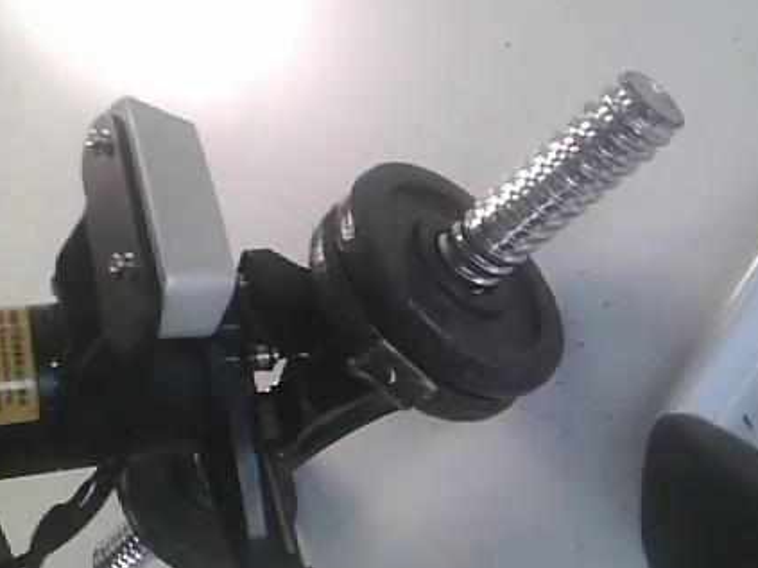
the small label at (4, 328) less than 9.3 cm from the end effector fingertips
no
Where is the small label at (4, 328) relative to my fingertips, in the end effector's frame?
7.8 cm to the left / 3.1 cm down / 15.2 cm forward
